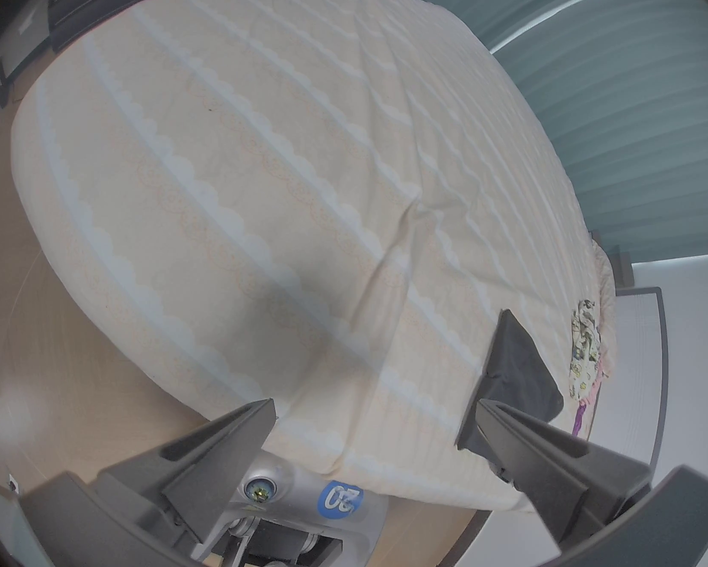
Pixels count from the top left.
Give me the range from the camera to pixel (432, 259). [cm] A rough figure will do.
Approximately 22 centimeters

How far back from the lens is pixel (279, 126) (cm)? A rough figure will do.
Approximately 17 centimeters

More than 49 centimeters between the camera and pixel (462, 480)? Write 1 for yes and 0 for no.
0

Give me the depth of pixel (463, 316). [cm] A rough figure will do.
Approximately 24 centimeters

Tell me the distance from the viewpoint to pixel (265, 194). [cm] A rough figure will do.
Approximately 16 centimeters

